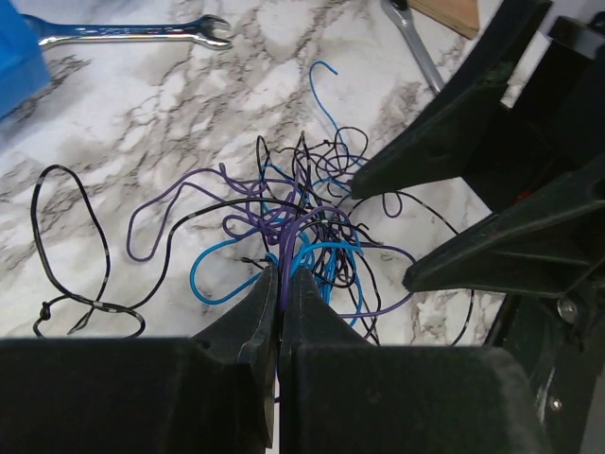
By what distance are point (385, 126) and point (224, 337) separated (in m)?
0.31

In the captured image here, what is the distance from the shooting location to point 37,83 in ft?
0.67

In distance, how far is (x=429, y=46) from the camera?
1.361 feet

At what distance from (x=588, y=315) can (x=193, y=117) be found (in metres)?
0.44

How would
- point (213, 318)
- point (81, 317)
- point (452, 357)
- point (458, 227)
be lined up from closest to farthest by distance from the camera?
point (452, 357) < point (81, 317) < point (213, 318) < point (458, 227)

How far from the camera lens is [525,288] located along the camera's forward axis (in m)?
0.17

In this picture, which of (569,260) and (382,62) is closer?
(569,260)

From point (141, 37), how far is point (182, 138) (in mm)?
82

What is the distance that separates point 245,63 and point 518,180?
0.22 m

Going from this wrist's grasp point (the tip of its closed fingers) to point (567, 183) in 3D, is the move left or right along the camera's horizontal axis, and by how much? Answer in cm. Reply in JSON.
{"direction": "right", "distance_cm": 10.9}

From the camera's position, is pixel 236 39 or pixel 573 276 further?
pixel 236 39

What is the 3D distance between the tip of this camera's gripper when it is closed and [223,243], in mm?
115

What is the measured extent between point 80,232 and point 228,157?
0.11 m

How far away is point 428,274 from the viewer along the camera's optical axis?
0.16 m

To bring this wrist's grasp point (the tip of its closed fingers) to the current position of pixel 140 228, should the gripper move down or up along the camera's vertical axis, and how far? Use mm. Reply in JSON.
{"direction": "up", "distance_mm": 21}

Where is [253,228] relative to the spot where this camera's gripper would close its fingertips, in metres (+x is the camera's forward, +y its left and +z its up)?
(0.115, 0.030, 0.021)

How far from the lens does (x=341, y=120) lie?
330 millimetres

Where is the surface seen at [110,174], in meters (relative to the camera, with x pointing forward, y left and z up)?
(0.235, 0.124, 0.036)

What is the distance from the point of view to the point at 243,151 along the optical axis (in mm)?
280

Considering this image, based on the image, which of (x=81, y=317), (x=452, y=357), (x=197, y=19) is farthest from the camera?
(x=197, y=19)

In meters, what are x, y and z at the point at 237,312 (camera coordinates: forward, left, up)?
(0.096, 0.017, -0.021)

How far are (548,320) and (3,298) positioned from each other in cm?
44.7

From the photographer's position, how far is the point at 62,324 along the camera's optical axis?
20.3 centimetres

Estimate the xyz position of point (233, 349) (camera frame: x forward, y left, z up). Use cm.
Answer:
(7.0, 1.4, -2.2)

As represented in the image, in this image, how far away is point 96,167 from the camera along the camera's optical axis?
0.23 metres

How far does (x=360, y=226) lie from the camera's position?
30.8cm
